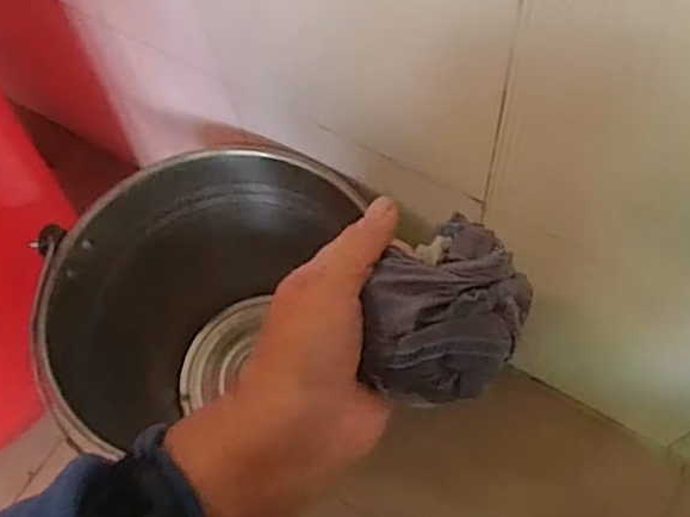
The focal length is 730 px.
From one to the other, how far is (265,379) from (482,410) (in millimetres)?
502

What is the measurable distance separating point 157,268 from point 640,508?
55.1 centimetres

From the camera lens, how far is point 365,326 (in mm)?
319

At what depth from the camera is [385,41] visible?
18.53 inches

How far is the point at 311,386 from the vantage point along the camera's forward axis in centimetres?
29.8

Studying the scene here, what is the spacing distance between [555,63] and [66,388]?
0.531 m

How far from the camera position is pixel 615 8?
34.4cm

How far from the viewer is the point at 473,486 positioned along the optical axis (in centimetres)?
75.1

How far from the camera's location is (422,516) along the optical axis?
2.452 feet

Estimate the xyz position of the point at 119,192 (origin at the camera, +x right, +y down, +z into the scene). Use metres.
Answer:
(-0.201, -0.059, 0.657)

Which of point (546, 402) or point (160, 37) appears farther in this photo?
point (546, 402)

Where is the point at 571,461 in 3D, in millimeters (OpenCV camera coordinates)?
(238, 214, 755)

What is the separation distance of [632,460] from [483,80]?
497mm

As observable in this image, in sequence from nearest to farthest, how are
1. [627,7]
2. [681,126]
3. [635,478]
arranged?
[627,7]
[681,126]
[635,478]

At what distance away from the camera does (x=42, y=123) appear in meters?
1.009

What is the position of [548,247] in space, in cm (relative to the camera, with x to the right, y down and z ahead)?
(16.7, -0.9, 58.7)

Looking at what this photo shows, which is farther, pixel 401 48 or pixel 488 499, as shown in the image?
pixel 488 499

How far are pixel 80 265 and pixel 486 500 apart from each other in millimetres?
465

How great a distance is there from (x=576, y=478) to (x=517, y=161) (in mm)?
412

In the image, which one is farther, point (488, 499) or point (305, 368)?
point (488, 499)

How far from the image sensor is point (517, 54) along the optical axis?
408 mm

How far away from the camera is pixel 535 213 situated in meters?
0.548

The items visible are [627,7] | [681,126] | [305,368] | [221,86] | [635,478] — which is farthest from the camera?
[635,478]
